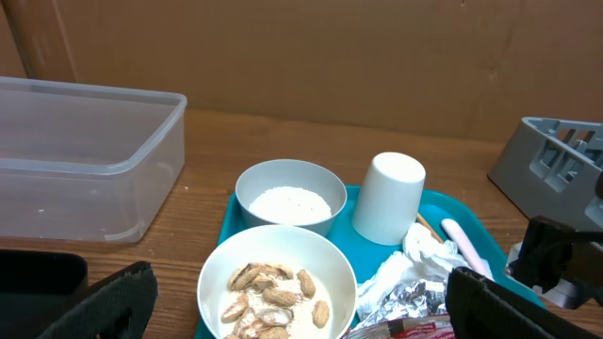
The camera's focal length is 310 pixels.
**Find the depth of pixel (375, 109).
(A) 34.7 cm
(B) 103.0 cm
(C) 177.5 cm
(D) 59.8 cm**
D

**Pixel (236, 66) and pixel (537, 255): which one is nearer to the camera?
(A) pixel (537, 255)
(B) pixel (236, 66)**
A

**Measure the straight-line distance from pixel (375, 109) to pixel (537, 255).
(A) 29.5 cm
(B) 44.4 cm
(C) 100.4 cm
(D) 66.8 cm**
B

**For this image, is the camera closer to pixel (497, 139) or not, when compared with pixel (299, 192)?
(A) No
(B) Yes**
A

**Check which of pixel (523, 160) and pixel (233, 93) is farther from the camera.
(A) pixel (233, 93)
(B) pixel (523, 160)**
A

